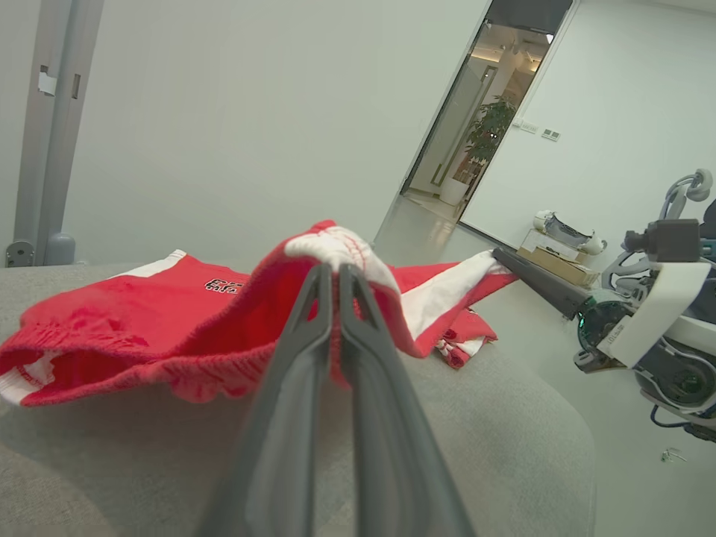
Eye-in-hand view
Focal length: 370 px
What's the difference between how far pixel (x=635, y=130) is and how far pixel (x=324, y=191) is from the camera, in m? -> 1.98
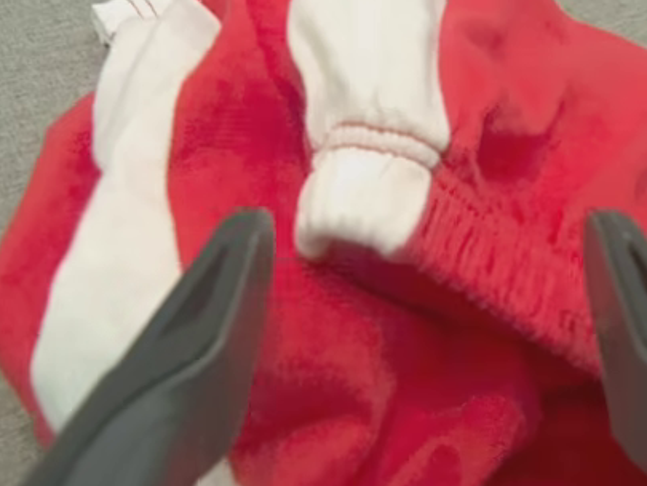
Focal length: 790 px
What's the difference between how far pixel (x=15, y=171) is and how far pixel (x=136, y=413) is from the camera, in m? -> 0.13
